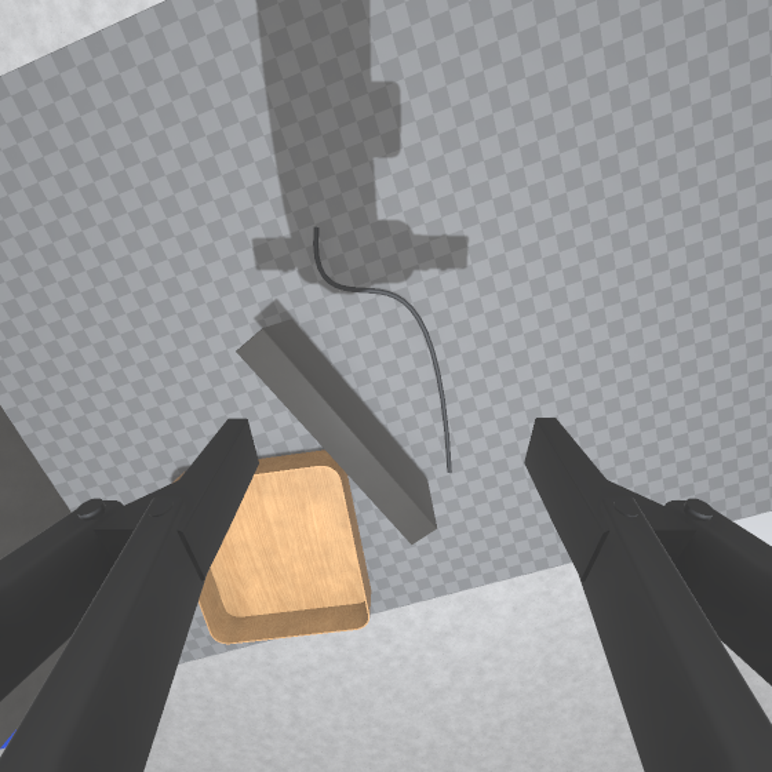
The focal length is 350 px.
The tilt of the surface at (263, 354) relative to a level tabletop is 0 deg.
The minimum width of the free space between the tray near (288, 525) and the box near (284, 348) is 3.3cm.
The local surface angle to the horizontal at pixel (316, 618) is 90 deg.
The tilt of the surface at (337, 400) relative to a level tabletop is 90 deg.
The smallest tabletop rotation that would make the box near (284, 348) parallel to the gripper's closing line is 52 deg.
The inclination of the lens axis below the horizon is 74 deg.
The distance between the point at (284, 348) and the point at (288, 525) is 27.1cm.
